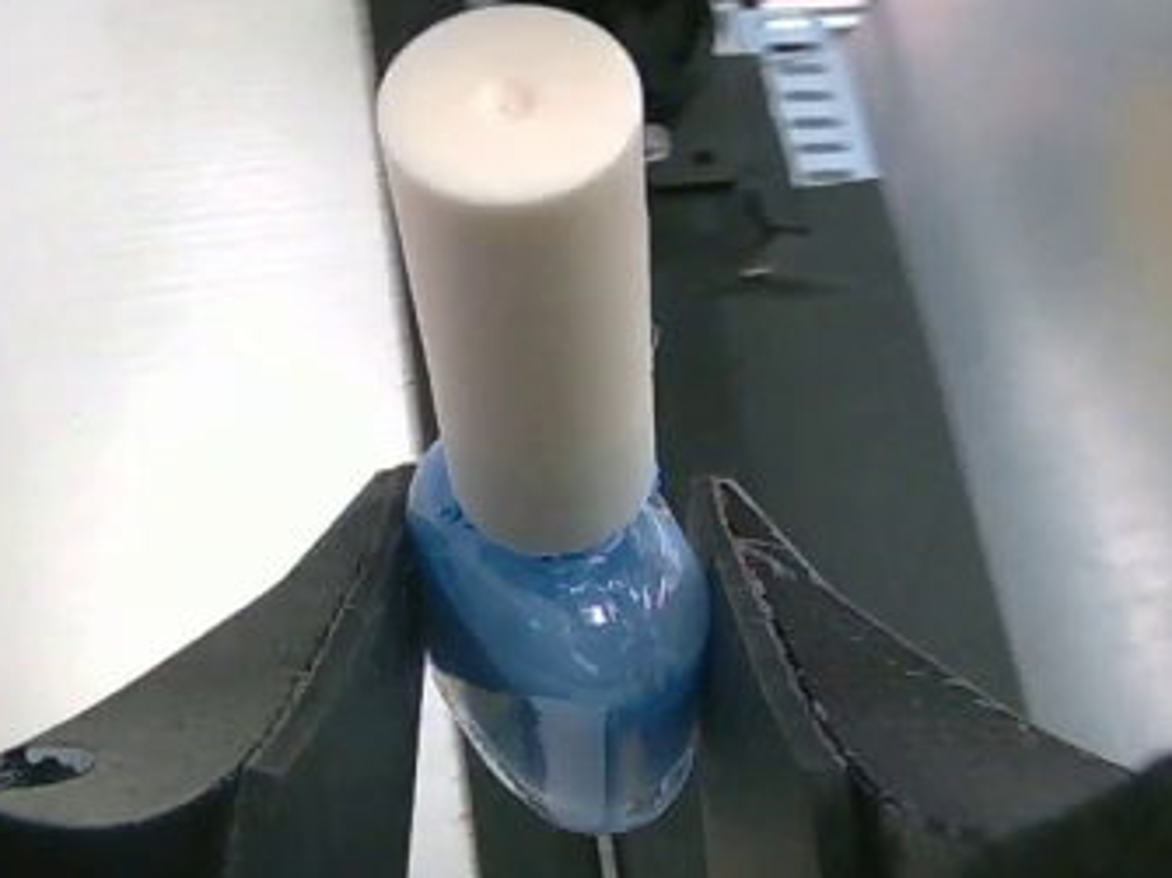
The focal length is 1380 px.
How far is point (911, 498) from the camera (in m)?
0.421
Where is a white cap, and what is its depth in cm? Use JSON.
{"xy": [512, 103], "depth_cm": 7.8}
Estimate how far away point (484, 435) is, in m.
0.097
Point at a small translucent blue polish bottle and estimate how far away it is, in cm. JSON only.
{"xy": [565, 599], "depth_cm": 11.2}
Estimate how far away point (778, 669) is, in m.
0.092
